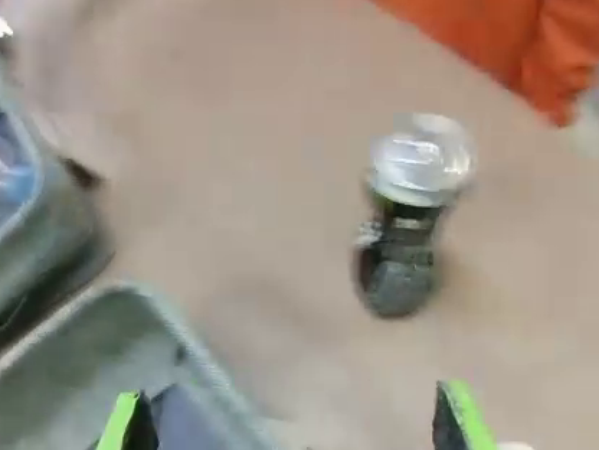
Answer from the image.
Measure how much further back point <592, 212> is relative to point <562, 410>. -> approx. 2.9 inches
Which is farther away in this picture, point <45, 31> or point <264, 247>? -> point <45, 31>
depth check: point <392, 234> beyond point <255, 45>? -> no
Are the camera and point <255, 107> separated by more than 10 inches? -> yes
Length of the straight line joining point <264, 247> and point <592, 212>? -> approx. 10.3 inches
what's the real distance point <392, 234> to point <255, 107> -> approx. 9.4 inches
